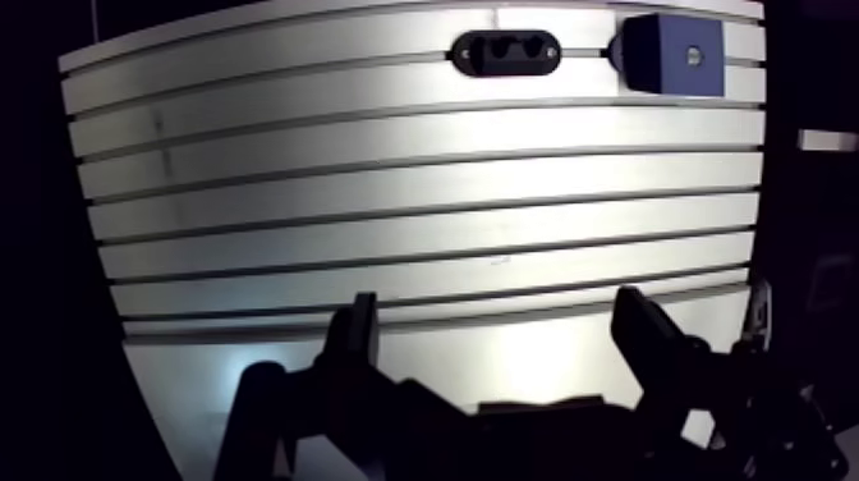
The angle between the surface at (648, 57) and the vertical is 4°.
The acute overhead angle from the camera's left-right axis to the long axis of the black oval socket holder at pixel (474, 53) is 3°.
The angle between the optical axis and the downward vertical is 20°.
